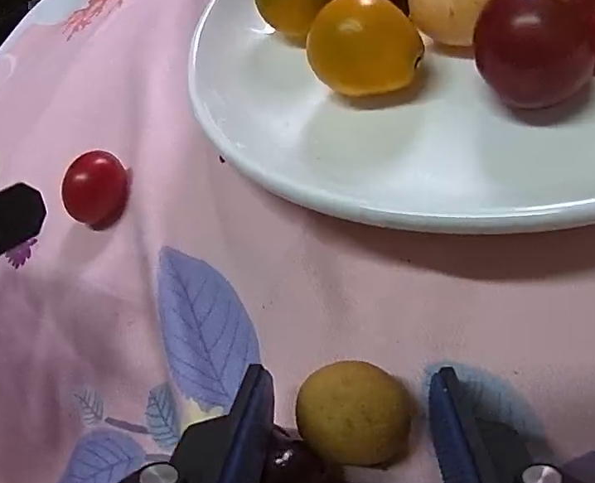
The camera is separated from the plate seen at (468, 186) by 15 cm.
Looking at the surface at (578, 364) and the surface at (121, 416), the one further back is the surface at (121, 416).
By my estimate, the surface at (389, 103) is 18 cm from the camera.
The photo places the surface at (133, 237) at a depth of 21 cm.
The photo places the surface at (317, 330) at a depth of 15 cm.
The camera's distance to the surface at (186, 205) comes out to 20 cm.
Along the camera's viewing axis, the surface at (585, 389) is 11 cm out.
